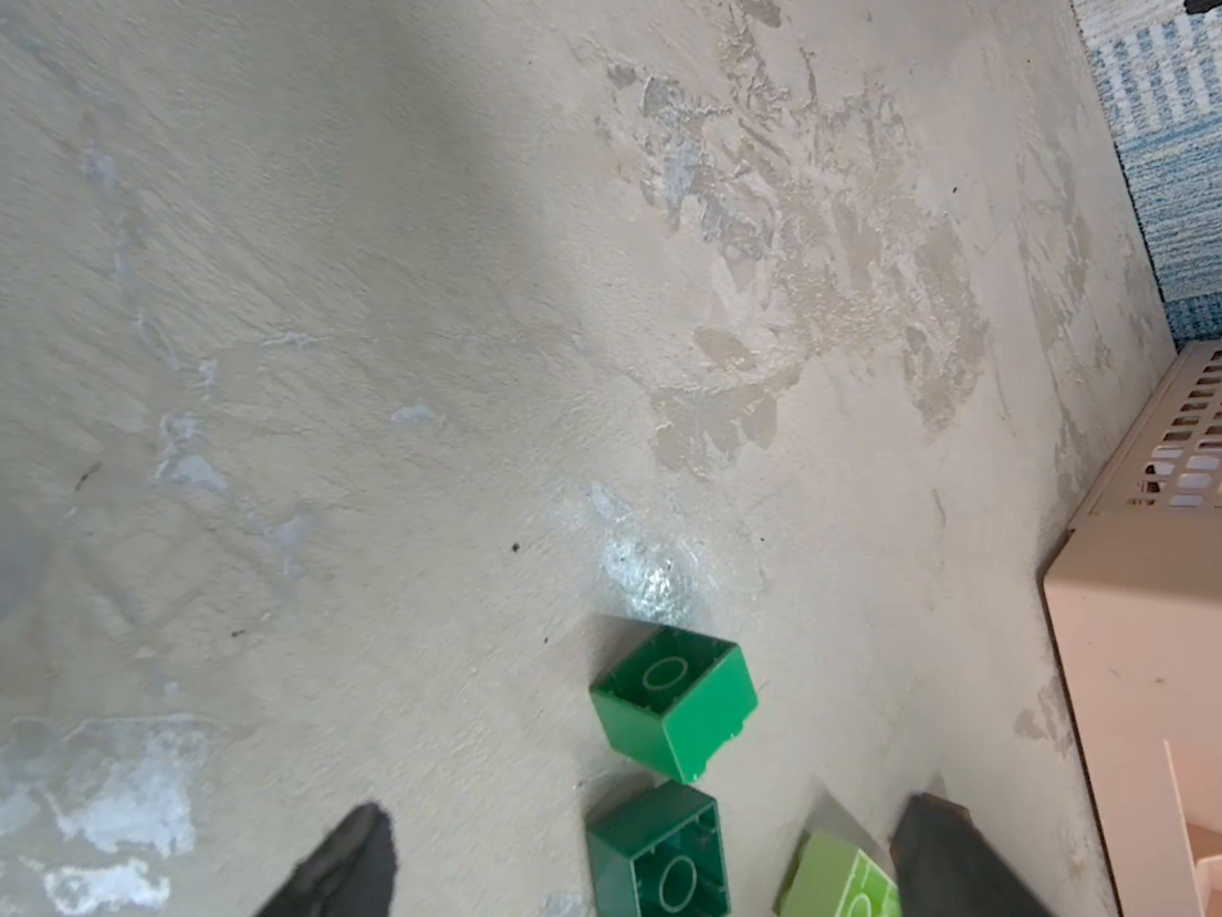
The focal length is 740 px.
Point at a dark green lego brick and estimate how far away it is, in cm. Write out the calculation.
Pixel: (656, 853)
Edges: (595, 890), (725, 873)
Apparent size = sqrt((725 - 595)^2 + (890 - 873)^2) = 131 px
Real size: about 3.6 cm
Distance from the camera = focal length * real size / apparent size = 740 * 3.6 / 131 = 20.3 cm
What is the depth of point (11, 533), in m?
0.13
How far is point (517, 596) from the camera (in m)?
0.19
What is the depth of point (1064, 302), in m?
0.42
